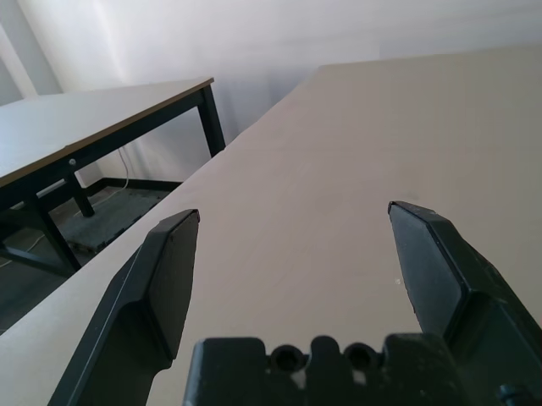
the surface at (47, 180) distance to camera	81.1 cm
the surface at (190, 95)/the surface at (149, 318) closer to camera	the surface at (149, 318)
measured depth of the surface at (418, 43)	126.8 cm
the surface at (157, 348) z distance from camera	8.6 cm
